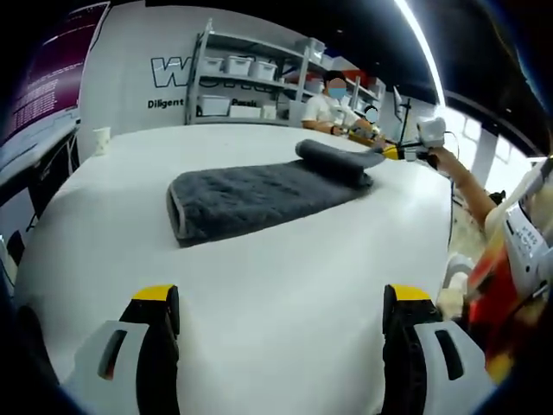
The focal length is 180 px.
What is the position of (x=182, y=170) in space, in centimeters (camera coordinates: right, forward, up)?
(-18.6, 31.1, 7.1)

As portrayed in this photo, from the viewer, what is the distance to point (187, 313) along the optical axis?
0.101 m

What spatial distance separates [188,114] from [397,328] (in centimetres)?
271.7

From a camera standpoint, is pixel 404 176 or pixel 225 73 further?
pixel 225 73

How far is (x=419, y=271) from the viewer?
6.42 inches

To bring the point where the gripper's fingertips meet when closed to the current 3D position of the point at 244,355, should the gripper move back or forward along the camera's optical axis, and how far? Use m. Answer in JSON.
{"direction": "back", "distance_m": 0.040}

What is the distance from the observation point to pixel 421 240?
22.3cm

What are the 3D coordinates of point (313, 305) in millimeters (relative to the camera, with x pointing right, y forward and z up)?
(26, 125, -75)

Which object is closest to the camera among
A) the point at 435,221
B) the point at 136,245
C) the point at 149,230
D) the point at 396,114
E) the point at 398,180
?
the point at 136,245

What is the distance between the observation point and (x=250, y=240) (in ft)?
0.593

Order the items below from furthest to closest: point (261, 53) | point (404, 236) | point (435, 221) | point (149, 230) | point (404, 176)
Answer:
point (261, 53)
point (404, 176)
point (435, 221)
point (404, 236)
point (149, 230)

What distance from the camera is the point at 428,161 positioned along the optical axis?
349 mm

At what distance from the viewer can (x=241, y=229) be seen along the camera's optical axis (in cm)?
19.0

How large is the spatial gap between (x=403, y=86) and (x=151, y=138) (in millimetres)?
6129

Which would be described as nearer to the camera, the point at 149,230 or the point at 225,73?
the point at 149,230

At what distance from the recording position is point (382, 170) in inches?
23.23

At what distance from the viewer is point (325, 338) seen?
101 millimetres

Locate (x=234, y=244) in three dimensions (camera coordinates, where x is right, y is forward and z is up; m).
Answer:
(-0.044, 0.172, -0.035)

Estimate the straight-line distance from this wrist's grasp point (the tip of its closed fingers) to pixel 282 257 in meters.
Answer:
0.044

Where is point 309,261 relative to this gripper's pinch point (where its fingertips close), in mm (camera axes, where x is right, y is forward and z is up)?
(31, 43, -1)

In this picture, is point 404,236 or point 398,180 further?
point 398,180

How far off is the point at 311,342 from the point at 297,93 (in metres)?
2.830

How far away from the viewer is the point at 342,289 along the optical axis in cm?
14.2

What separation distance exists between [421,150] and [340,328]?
440 millimetres

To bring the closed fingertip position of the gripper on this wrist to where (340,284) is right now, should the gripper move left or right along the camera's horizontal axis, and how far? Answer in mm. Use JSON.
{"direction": "right", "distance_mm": 57}

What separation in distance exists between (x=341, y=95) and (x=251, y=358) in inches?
74.89

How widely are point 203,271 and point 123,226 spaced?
0.124 metres
